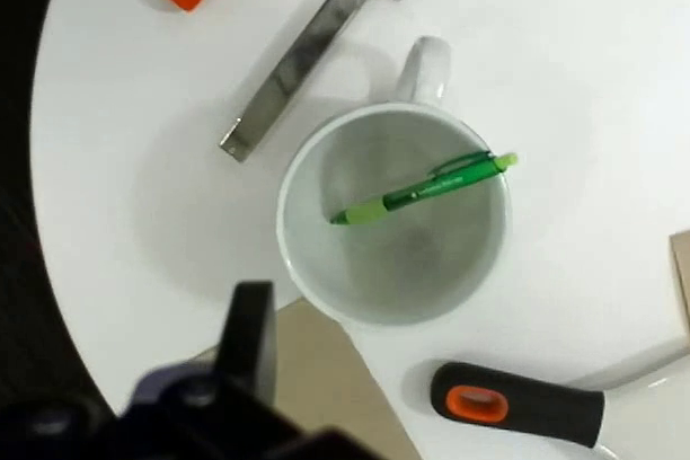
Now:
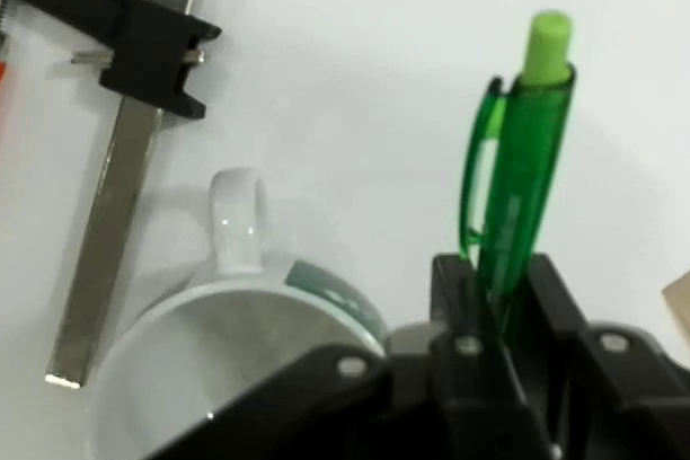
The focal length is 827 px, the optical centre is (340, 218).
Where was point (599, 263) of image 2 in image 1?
[634, 202]
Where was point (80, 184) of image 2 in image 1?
[294, 14]
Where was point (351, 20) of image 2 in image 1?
out of view
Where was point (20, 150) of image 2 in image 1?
out of view
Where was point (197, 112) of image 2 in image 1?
out of view
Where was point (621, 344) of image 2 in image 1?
on the gripper
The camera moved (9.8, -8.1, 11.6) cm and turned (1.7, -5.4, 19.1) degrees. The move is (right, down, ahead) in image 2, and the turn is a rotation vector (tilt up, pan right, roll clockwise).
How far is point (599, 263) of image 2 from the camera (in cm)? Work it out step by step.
Match in image 1: (634, 202)
Lens distortion: small
With the camera's turn undone = (634, 202) rotated by (-1.7, 5.4, -19.1) degrees = (705, 114)
Disparity in y = 114 - 263 = -149 px
Pixels from centre = 114 - 218 = -104 px
Depth = (focal length * move down - pixels from centre * move ahead) / disparity = (827 * (-8.1) - (-104) * 11.6) / (-149) = (-6698.7 - (-1206.4)) / (-149) = -5492.3 / (-149) = 36.9 cm
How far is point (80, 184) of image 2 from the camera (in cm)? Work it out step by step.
Match in image 1: (294, 14)
Lens distortion: small
With the camera's turn undone = (294, 14) rotated by (-1.7, 5.4, -19.1) degrees = (311, 53)
Disparity in x = 311 - 80 = 231 px
Pixels from centre = 311 - 340 = -29 px
Depth = (focal length * move right - pixels from centre * move ahead) / disparity = (827 * 9.8 - (-29) * 11.6) / 231 = (8104.6 - (-336.4)) / 231 = 8441 / 231 = 36.5 cm
